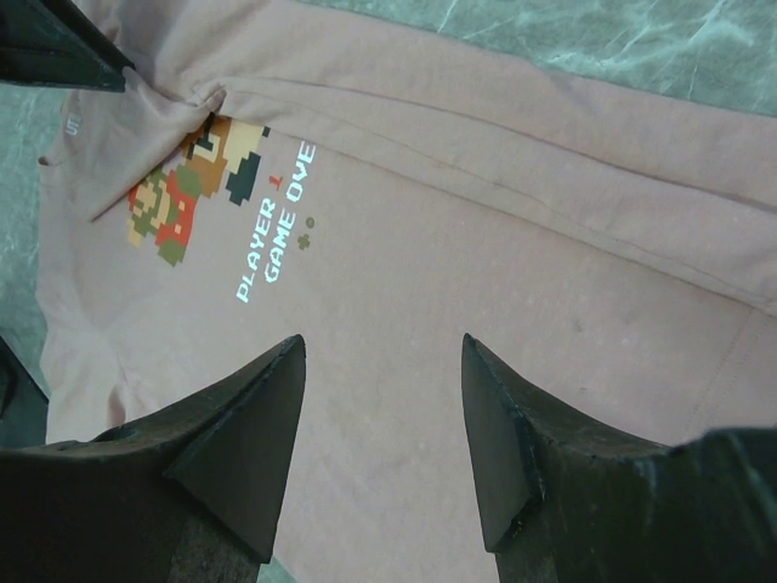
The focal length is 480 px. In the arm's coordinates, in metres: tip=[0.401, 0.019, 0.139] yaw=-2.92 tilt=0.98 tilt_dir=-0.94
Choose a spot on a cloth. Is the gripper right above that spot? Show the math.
Cloth: at (600, 245)
Where the gripper would land: (508, 321)
Error right in the image ~ 0.047 m
Error up in the image ~ 0.037 m
Image right, in the arm's axes = (cos(yaw), sin(yaw)) = (cos(-2.92), sin(-2.92)) = (-0.976, -0.220)
Image up, in the arm's axes = (-sin(yaw), cos(yaw)) = (0.220, -0.976)
Move = error right * image right + error up * image up = 0.047 * (-0.976, -0.220) + 0.037 * (0.220, -0.976) = (-0.038, -0.046) m
Goal = tip + move = (0.401, 0.019) + (-0.038, -0.046) = (0.363, -0.027) m
Length of the move = sqrt((-0.038)**2 + (-0.046)**2) = 0.060 m
Lined up (within 0.02 m)? 0.060 >= 0.02, so no
